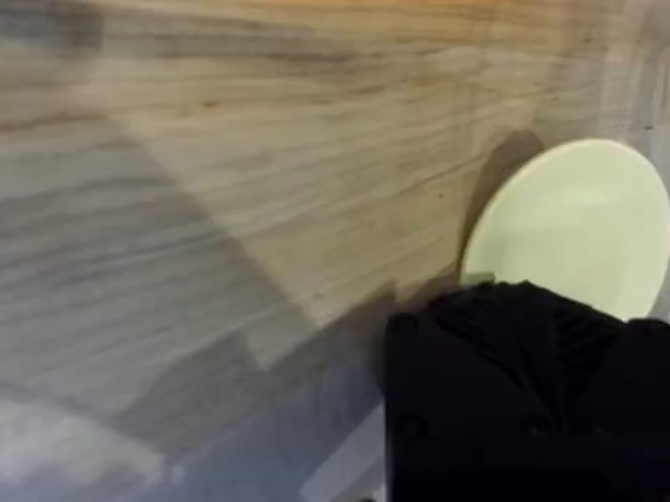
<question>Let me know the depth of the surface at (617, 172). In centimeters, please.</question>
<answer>20.3 cm</answer>
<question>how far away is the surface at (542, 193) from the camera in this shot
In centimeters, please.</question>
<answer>20.1 cm</answer>
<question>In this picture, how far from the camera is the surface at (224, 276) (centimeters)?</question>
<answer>11.6 cm</answer>
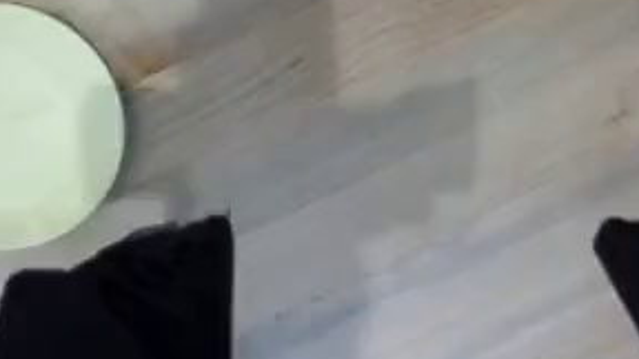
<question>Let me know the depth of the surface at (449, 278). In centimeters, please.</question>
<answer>43.2 cm</answer>
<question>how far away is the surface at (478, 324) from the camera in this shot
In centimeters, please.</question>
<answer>44.1 cm</answer>
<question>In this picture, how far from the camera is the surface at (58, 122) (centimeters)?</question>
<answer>36.7 cm</answer>
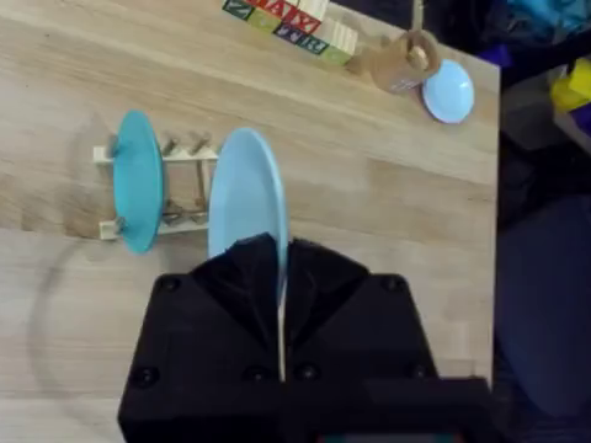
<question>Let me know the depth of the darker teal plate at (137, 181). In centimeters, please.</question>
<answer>35.1 cm</answer>
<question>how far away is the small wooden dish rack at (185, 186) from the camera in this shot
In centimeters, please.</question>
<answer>43.5 cm</answer>
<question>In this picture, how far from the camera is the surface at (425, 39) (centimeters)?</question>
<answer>50.5 cm</answer>
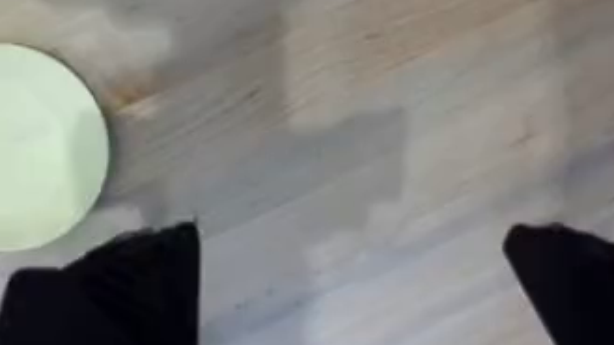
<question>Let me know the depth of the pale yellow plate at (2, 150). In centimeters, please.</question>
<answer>35.6 cm</answer>
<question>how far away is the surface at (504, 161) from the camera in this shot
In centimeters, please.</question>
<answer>44.0 cm</answer>
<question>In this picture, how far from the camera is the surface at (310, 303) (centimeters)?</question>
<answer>42.4 cm</answer>
